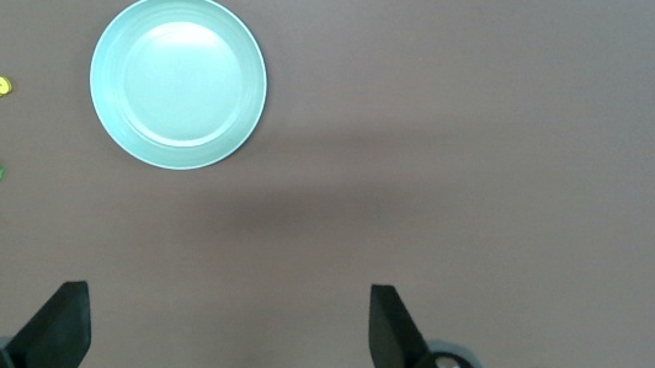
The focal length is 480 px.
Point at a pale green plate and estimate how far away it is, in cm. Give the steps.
Location: (179, 80)
Endpoints: (90, 81), (267, 81)
Apparent size = 267 − 90 = 177 px
Physical size ≈ 20.1 cm
Distance = focal length × physical size / apparent size = 480 × 20.1 / 177 = 54.5 cm
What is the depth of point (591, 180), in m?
0.562
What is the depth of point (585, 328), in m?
0.585
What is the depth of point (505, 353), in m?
0.594
